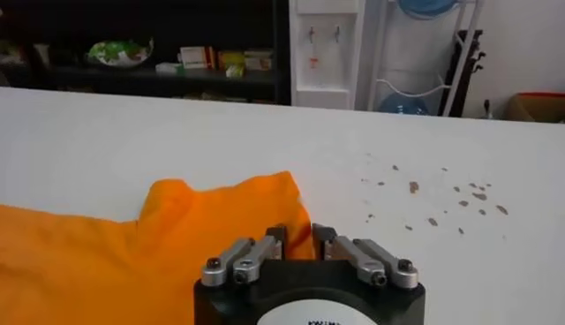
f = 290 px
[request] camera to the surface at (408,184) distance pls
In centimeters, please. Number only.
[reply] 27.0
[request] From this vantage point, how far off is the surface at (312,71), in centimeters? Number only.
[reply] 130.9
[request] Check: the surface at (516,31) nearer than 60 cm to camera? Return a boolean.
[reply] false
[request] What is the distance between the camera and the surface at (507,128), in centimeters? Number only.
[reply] 34.4
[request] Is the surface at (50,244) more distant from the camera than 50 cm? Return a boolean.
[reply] false
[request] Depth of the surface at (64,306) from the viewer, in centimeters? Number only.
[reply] 18.6
